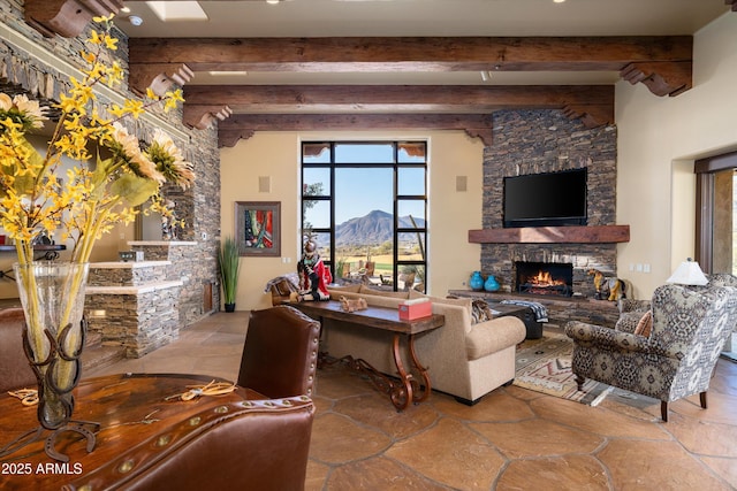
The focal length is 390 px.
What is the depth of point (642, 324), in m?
3.129
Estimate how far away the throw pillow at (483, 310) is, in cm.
364.5
